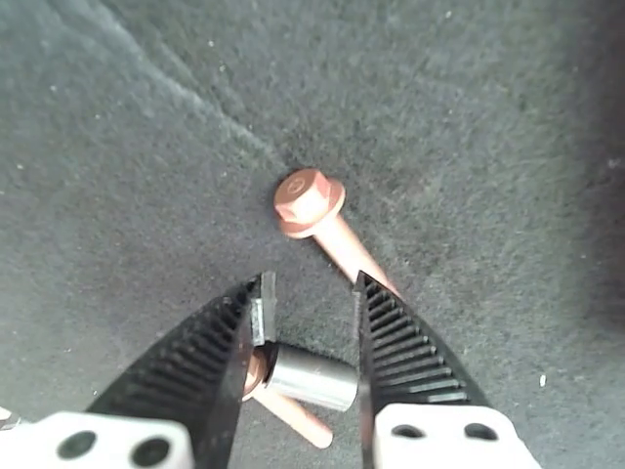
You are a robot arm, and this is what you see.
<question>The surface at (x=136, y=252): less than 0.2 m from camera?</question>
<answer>Yes.</answer>
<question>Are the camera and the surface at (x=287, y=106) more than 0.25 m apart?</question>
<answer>No.</answer>
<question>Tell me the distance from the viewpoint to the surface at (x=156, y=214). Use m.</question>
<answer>0.152</answer>
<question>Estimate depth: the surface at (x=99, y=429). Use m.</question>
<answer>0.075</answer>
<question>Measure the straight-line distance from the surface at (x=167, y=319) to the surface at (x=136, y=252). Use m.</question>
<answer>0.031</answer>
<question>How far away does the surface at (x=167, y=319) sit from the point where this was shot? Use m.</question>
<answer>0.174</answer>
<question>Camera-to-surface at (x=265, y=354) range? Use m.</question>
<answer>0.177</answer>
